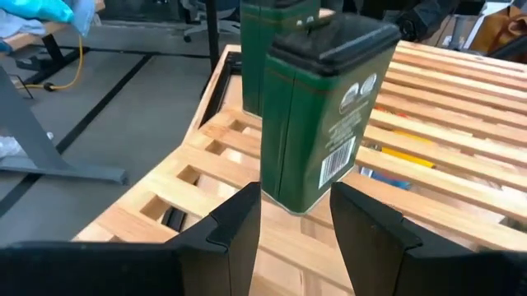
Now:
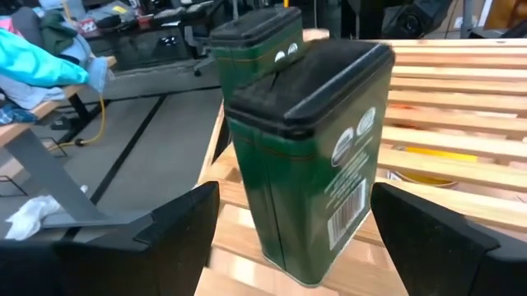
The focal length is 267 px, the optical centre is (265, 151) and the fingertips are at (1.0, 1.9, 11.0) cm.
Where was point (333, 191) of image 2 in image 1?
[333, 135]
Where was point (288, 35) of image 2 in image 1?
[309, 8]
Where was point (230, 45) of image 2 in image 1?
[261, 4]
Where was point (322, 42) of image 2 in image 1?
[343, 15]
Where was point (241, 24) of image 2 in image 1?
out of view
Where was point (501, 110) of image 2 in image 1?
[471, 113]
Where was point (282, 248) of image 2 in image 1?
[282, 176]
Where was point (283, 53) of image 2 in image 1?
[302, 22]
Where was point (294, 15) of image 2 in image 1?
out of view
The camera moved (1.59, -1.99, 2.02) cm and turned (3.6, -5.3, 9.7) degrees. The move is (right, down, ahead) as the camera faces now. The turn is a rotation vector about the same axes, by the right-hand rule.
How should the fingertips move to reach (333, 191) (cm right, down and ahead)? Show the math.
In image 1: (333, 135)
Lens distortion: small
With the camera's turn undone = (333, 135) rotated by (-3.6, 5.3, -9.7) degrees = (357, 138)
Disparity in y = 138 - 191 = -53 px
Pixels from centre = 138 - 151 = -13 px
Depth = (focal length × move down - pixels from centre × move ahead) / disparity = (267 × (-1.99) - (-13) × 2.02) / (-53) = (-531.33 - (-26.26)) / (-53) = -505.07 / (-53) = 9.5 cm
Right of the camera = (x - centre x) × depth / focal length = (333 - 265) × 9.5 / 267 = 2.4 cm
Down from the camera = (y - centre y) × depth / focal length = (191 - 151) × 9.5 / 267 = 1.4 cm
Offset = (right, down, depth) - fingertips = (2.4, 1.4, 9.5) - (1.0, 1.9, 11.0) = (1.4, -0.5, -1.5) cm
Is that point where the fingertips would close? yes
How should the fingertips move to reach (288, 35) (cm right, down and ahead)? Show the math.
In image 1: (309, 8)
Lens distortion: small
With the camera's turn undone = (309, 8) rotated by (-3.6, 5.3, -9.7) degrees = (310, 20)
Disparity in x = 310 - 288 = 22 px
Pixels from centre = 310 - 265 = 45 px
Depth = (focal length × move right - pixels from centre × move ahead) / disparity = (267 × 1.59 - 45 × 2.02) / 22 = (424.53 - 90.9) / 22 = 333.63 / 22 = 15.2 cm
Right of the camera = (x - centre x) × depth / focal length = (288 - 265) × 15.2 / 267 = 1.3 cm
Down from the camera = (y - centre y) × depth / focal length = (35 - 151) × 15.2 / 267 = -6.6 cm
Offset = (right, down, depth) - fingertips = (1.3, -6.6, 15.2) - (1.0, 1.9, 11.0) = (0.3, -8.5, 4.2) cm
Is that point where the fingertips would close? no
